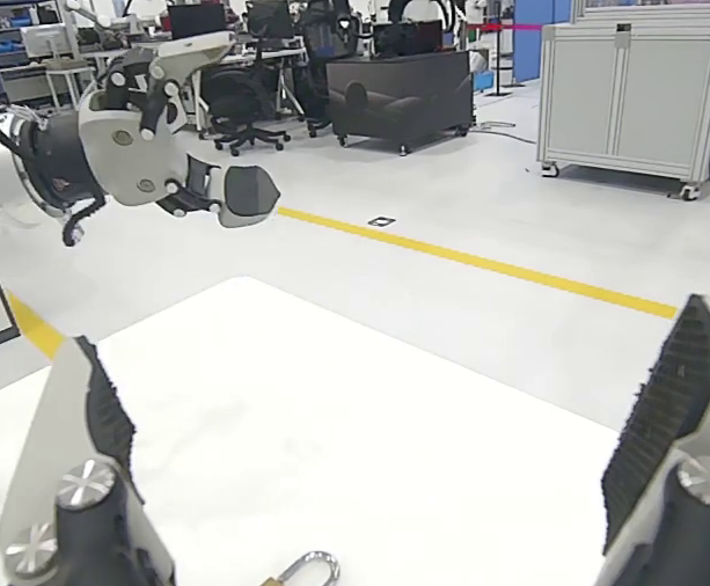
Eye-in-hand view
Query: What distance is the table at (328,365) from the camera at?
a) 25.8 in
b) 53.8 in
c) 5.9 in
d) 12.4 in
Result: a)
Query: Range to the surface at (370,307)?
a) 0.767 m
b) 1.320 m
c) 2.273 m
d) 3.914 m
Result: c)
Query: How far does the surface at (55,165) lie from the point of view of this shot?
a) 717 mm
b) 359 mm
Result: b)
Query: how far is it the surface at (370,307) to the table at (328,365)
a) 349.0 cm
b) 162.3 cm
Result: b)
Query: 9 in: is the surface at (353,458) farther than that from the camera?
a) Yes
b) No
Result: a)
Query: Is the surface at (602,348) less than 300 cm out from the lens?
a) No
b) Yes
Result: b)
